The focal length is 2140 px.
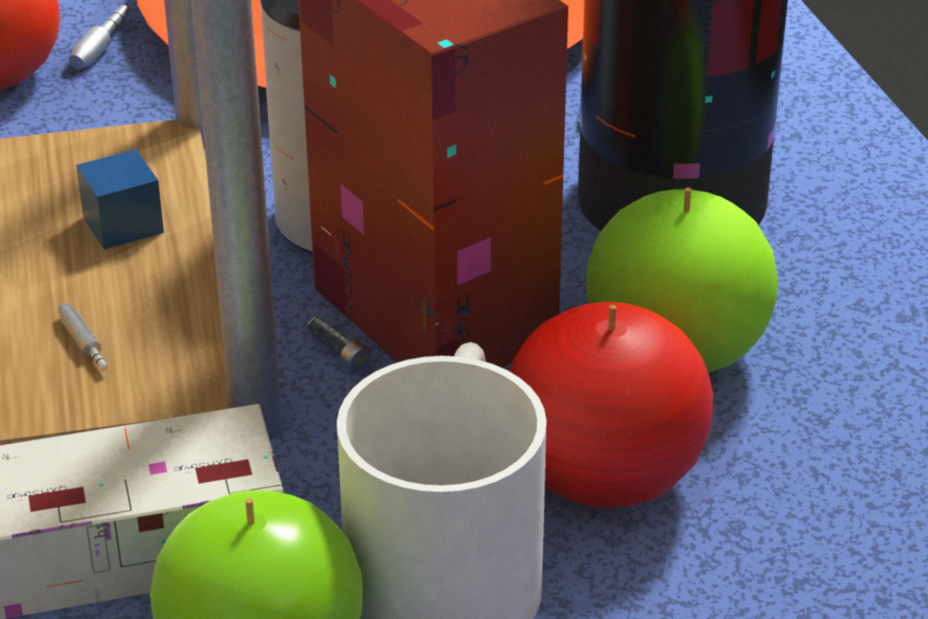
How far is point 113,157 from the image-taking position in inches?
37.54

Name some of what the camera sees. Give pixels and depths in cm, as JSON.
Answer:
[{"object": "bolt", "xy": [341, 345], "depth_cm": 89.4}, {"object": "block", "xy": [120, 198], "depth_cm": 93.5}]

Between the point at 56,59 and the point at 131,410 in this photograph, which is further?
the point at 56,59

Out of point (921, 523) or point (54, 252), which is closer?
point (921, 523)

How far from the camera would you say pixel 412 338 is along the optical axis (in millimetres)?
877

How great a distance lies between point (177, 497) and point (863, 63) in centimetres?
165.7

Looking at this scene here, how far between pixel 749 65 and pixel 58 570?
0.360 m

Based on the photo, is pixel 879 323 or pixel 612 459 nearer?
pixel 612 459

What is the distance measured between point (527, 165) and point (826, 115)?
0.864ft

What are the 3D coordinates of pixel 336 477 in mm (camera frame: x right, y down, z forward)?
(-50, 66, 842)

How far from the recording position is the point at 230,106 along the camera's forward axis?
29.99 inches

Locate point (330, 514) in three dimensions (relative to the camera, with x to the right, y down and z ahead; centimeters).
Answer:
(-5.2, 7.9, 82.5)

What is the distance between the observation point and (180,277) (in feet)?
3.048

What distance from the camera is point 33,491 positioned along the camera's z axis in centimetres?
77.6

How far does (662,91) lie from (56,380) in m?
0.281

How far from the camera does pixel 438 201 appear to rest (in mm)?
821

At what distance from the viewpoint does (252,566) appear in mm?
710

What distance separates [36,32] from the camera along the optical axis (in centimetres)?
104.3
